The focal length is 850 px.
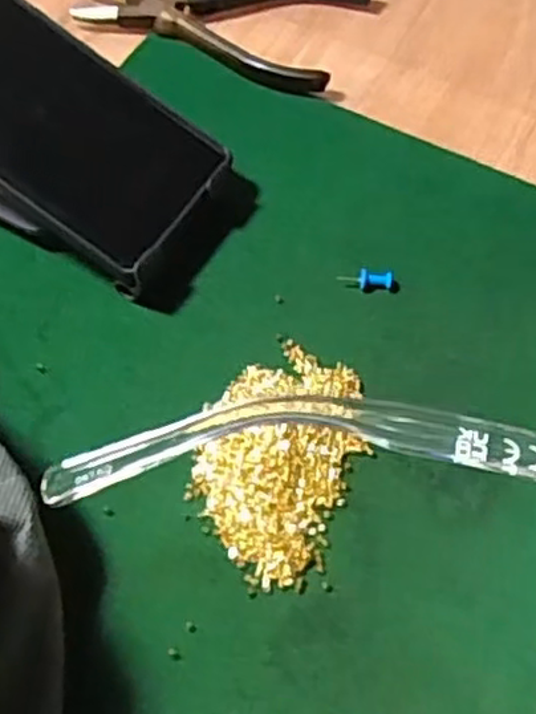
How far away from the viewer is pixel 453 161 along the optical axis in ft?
1.241

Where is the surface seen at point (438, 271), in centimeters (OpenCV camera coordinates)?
(7.1, -3.6, 34.9)

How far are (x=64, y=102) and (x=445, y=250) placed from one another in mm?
169

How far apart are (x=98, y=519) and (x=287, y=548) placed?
0.066 m

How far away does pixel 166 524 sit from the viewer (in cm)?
29.8

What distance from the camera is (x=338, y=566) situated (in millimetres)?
293

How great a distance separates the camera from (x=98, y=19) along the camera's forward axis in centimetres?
41.5

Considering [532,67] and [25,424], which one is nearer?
[25,424]

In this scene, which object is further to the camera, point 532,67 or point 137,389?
point 532,67

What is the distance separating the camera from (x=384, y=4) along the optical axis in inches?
16.92

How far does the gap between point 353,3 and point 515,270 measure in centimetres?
17.7

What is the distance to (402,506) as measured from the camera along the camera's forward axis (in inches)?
11.93

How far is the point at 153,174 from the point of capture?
340mm

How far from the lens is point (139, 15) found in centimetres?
41.3

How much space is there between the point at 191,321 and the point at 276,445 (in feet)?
0.219

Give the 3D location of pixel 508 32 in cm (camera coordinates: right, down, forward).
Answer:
(12.3, -16.7, 42.3)

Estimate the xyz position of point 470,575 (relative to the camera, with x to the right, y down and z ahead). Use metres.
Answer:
(0.069, 0.073, 0.292)

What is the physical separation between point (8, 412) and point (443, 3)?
303 millimetres

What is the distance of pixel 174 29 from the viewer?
410 millimetres

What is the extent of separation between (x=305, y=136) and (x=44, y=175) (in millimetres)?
123

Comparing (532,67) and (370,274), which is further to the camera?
(532,67)
